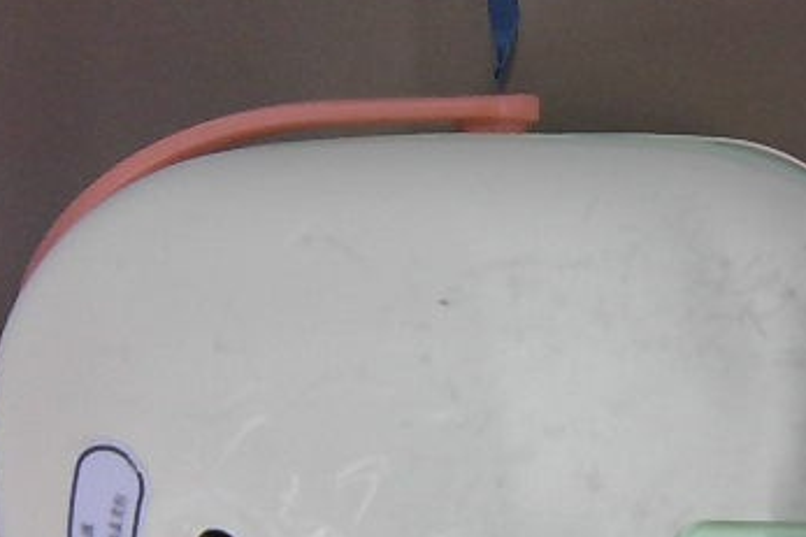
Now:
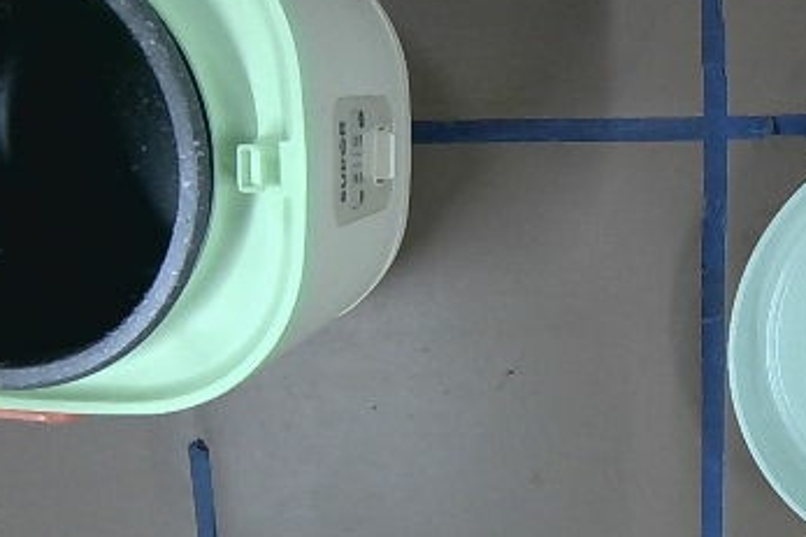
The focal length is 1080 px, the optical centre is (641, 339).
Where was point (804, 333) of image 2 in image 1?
out of view
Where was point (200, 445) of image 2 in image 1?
out of view
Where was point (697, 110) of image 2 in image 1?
out of view
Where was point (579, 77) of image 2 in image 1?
out of view
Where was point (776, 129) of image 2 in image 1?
out of view
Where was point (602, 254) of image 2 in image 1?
out of view
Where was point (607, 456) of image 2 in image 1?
out of view
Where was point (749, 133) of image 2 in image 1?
out of view
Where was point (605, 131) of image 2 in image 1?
out of view
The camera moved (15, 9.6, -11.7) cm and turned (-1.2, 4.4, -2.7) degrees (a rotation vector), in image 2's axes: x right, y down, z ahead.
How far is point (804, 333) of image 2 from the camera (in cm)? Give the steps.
In image 1: out of view, so can't triangulate
Depth ≈ 47.3 cm
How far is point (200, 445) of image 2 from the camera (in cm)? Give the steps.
In image 1: out of view, so can't triangulate
Depth ≈ 52.1 cm
